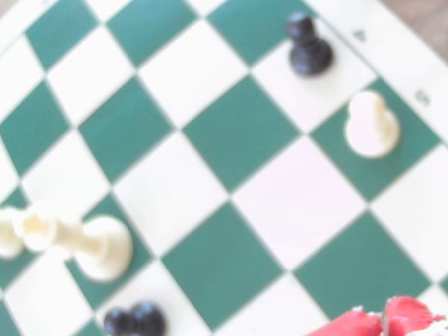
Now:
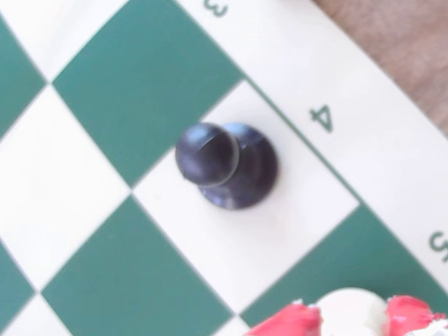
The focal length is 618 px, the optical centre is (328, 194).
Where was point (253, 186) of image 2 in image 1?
[322, 61]
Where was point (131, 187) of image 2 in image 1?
[251, 69]
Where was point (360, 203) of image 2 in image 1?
[378, 77]
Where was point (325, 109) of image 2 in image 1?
[361, 32]
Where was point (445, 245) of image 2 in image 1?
[425, 97]
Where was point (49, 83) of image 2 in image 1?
[203, 17]
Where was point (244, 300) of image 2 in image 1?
[311, 125]
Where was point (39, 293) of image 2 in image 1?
[180, 129]
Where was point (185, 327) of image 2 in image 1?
[274, 142]
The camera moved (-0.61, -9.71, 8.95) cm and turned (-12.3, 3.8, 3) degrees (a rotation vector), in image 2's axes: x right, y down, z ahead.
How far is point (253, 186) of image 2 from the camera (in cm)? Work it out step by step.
Same point in image 1: (322, 61)
Lens distortion: small
Without the rotation = (322, 61) rotated by (12.3, -3.8, -3) degrees = (268, -86)
Shift in y = -86 - 186 = -272 px
Pixels from centre = -86 - 194 = -280 px
Depth = (focal length * move down - pixels from centre * move ahead) / shift = (618 * (-9.71) - (-280) * 8.95) / (-272) = (-6000.78 - (-2506)) / (-272) = -3494.78 / (-272) = 12.8 cm
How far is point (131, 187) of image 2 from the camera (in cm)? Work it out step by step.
Same point in image 1: (251, 69)
Lens distortion: too large to triangulate
Depth ≈ 13.4 cm
